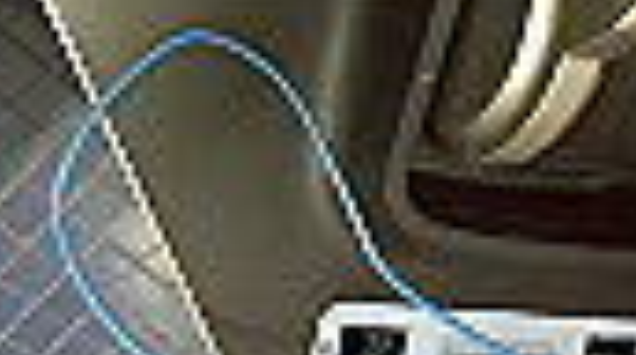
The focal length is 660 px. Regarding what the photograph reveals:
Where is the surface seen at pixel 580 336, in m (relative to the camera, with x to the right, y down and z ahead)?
(0.151, 0.092, 0.409)

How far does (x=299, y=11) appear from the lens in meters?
0.309

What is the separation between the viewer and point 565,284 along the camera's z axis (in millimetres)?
399

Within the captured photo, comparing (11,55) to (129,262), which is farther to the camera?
(129,262)

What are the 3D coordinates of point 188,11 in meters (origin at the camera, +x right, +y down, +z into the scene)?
(-0.059, -0.075, 0.291)

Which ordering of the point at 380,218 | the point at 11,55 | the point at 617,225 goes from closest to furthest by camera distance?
the point at 380,218 < the point at 617,225 < the point at 11,55

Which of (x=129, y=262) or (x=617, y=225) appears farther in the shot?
(x=129, y=262)

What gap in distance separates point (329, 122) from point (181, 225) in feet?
0.288

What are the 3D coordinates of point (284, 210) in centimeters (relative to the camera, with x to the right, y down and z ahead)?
(-1.7, 1.6, 33.3)

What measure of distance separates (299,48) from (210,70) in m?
0.044

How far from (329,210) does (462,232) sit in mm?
66

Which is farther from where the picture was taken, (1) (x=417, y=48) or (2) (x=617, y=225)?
(2) (x=617, y=225)

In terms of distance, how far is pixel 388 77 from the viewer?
31.0 centimetres

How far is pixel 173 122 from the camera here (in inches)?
11.85

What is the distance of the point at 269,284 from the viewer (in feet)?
1.125

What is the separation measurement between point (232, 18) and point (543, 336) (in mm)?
255

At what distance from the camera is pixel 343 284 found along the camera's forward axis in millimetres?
356

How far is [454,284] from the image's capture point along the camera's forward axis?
374 mm

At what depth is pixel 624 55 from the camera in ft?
0.828

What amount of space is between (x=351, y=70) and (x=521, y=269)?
6.12 inches

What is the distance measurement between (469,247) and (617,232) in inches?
4.08

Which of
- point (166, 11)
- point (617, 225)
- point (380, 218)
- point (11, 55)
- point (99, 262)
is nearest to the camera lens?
point (166, 11)

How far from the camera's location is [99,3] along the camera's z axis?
277 millimetres
